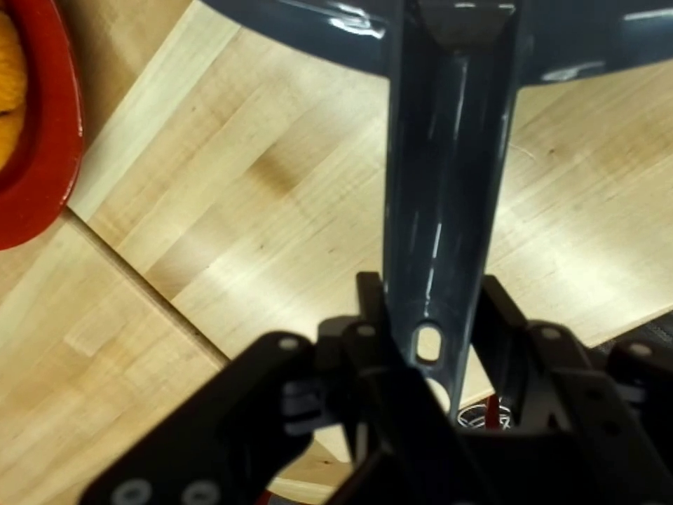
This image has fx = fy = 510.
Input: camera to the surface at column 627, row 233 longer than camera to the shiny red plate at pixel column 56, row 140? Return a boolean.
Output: false
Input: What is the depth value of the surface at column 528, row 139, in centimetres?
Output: 24.9 centimetres
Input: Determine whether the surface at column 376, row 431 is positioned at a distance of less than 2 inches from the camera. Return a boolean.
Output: false
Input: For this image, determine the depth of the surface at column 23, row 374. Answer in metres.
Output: 0.455 metres
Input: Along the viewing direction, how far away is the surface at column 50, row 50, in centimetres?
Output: 27.4 centimetres
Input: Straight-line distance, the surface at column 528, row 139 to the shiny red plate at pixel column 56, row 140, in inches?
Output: 10.3 inches
